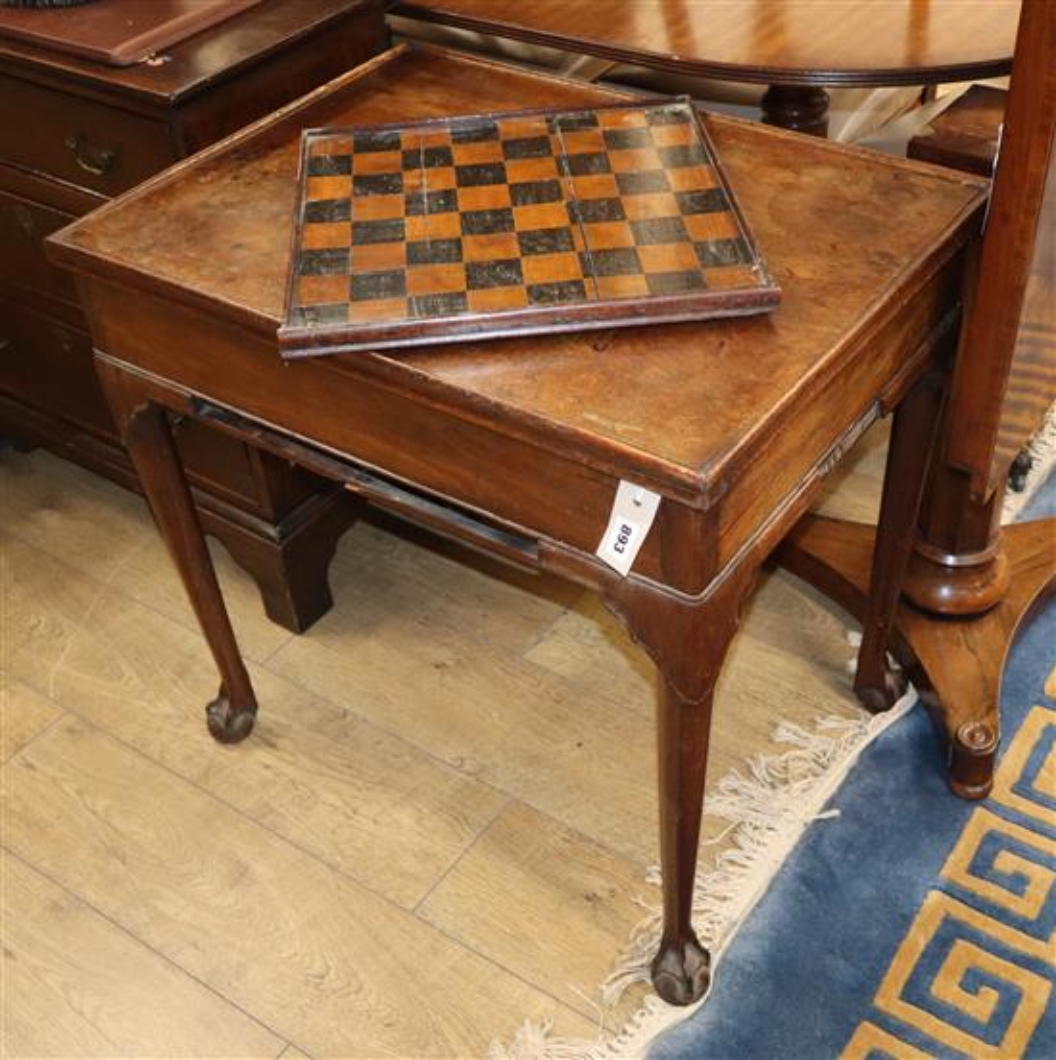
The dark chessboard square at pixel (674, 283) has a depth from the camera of 2.26 meters.
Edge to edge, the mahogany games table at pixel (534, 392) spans 0.89 meters.
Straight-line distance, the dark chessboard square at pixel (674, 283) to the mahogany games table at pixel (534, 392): 0.21 meters.
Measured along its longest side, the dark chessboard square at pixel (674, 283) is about 0.06 meters.
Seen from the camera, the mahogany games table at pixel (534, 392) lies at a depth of 2.19 meters.
